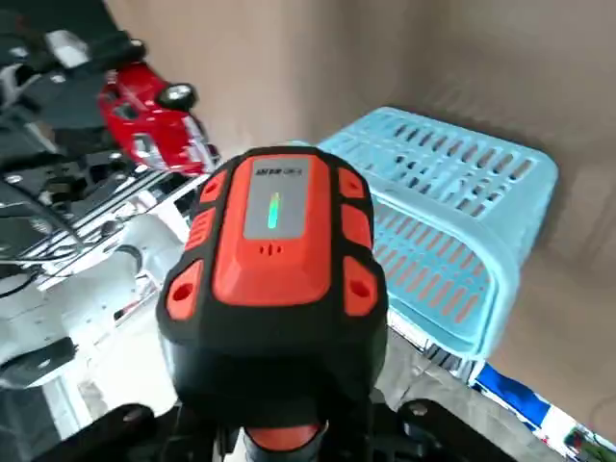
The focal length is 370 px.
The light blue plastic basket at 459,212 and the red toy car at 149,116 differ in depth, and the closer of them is the red toy car.
